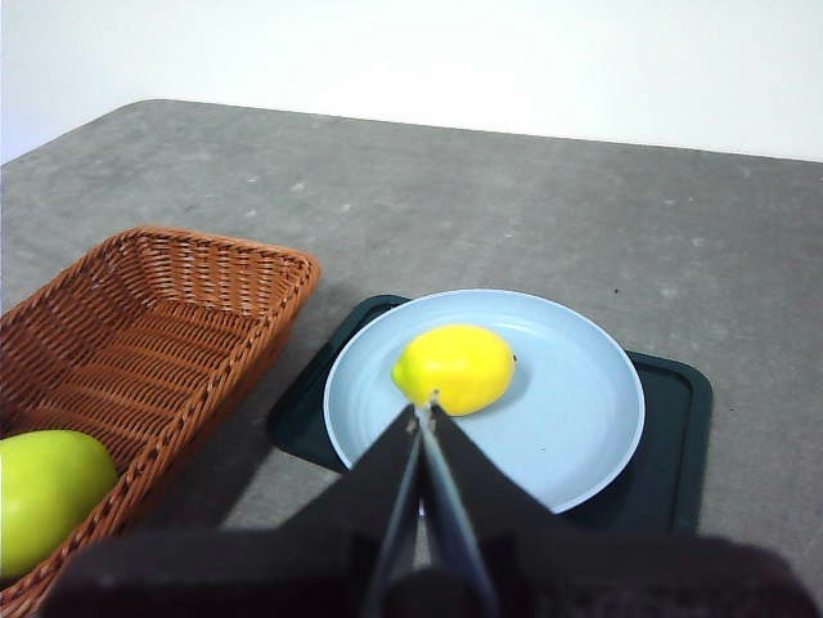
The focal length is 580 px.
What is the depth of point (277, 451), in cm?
37.6
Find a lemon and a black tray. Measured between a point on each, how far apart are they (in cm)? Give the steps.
Lemon: pixel (461, 363), depth: about 34.5 cm
Black tray: pixel (652, 496), depth: about 32.6 cm
Difference in the image plane: about 12.8 cm
Depth difference = 34.5 - 32.6 = 1.9 cm
Distance = sqrt(difference in the image plane^2 + depth difference^2) = sqrt(12.8^2 + 1.9^2) = 12.9 cm
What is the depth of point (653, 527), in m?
0.312
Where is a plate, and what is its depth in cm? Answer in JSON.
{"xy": [561, 434], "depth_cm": 35.7}
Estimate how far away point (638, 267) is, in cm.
49.8
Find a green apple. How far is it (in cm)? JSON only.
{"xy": [58, 473], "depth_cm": 29.0}
